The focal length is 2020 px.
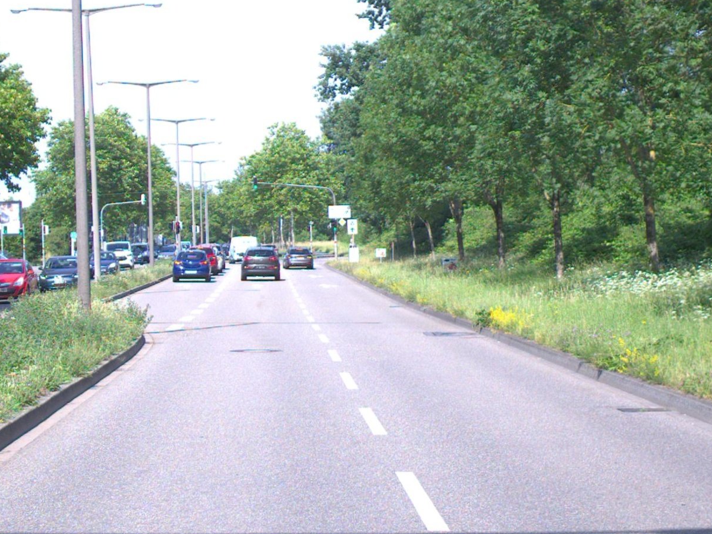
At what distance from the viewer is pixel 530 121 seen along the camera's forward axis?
45281 millimetres

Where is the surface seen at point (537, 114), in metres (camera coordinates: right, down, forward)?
(3.80, -3.17, 42.53)

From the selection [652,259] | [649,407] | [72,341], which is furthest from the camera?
[652,259]

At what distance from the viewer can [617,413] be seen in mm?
19873

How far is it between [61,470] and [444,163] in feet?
193

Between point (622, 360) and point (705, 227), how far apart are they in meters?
28.2

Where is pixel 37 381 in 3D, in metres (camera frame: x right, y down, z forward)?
(-3.35, 1.20, 21.22)

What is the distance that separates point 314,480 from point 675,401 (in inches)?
310

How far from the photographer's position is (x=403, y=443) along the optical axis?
16.6m

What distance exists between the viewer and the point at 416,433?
1754cm

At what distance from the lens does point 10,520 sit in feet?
38.4

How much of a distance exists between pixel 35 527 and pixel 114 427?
22.1 feet

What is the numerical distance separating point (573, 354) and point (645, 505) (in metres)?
16.3

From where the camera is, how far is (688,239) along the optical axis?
1992 inches

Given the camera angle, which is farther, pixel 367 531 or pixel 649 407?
pixel 649 407

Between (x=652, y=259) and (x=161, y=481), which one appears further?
(x=652, y=259)

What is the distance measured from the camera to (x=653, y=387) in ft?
72.7

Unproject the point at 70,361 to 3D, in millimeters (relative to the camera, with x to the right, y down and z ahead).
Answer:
(-3239, 1061, 22861)

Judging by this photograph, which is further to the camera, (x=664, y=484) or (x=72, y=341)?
(x=72, y=341)

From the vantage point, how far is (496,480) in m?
13.9

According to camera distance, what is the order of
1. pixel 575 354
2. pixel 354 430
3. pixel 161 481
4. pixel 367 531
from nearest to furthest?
1. pixel 367 531
2. pixel 161 481
3. pixel 354 430
4. pixel 575 354

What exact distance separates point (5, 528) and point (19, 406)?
614cm

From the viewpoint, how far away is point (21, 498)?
1278cm
